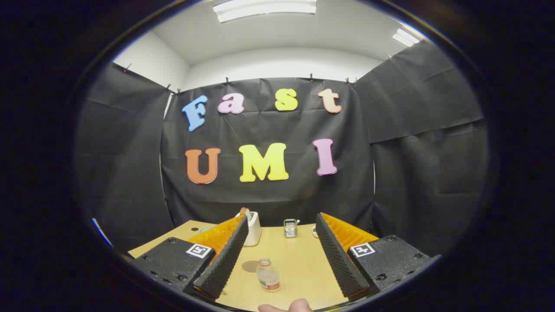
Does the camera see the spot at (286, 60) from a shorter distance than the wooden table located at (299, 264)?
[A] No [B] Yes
A
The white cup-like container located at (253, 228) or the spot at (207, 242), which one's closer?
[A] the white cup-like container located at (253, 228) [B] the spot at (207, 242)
B
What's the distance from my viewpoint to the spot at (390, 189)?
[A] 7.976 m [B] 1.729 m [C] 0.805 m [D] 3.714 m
C
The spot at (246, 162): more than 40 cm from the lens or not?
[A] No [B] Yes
B
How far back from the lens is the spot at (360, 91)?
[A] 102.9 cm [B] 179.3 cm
A
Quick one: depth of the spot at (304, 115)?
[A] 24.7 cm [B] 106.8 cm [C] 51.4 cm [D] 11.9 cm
B
